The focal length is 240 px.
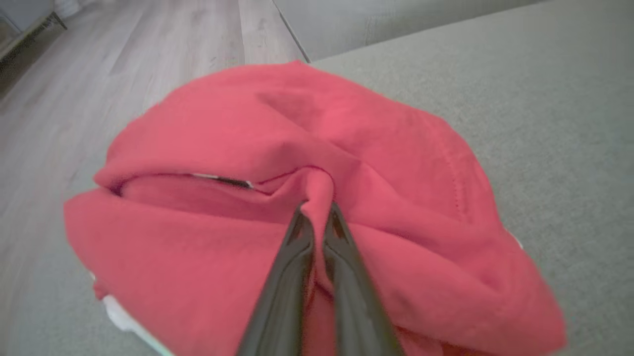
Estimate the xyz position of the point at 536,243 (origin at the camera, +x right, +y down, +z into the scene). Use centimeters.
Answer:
(12.2, 3.0, 13.0)

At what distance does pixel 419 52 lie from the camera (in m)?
0.243

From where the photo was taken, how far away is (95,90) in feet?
3.610

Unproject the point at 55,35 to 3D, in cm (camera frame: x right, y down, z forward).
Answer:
(-196.6, -116.0, 167.3)

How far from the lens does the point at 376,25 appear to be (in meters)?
0.430

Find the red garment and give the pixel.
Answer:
(346, 148)

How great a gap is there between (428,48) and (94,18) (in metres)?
2.556

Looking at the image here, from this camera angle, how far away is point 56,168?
86.0cm

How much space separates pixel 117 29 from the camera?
146.4cm

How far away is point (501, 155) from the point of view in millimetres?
159

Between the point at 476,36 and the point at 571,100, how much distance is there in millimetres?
117

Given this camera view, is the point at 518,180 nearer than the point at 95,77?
Yes

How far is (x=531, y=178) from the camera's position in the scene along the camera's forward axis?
0.486ft

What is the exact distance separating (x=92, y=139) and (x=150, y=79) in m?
0.355

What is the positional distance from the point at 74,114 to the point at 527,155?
5.023ft

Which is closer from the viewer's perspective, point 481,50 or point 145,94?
point 481,50

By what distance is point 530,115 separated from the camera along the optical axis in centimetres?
17.2

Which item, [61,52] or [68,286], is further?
[61,52]
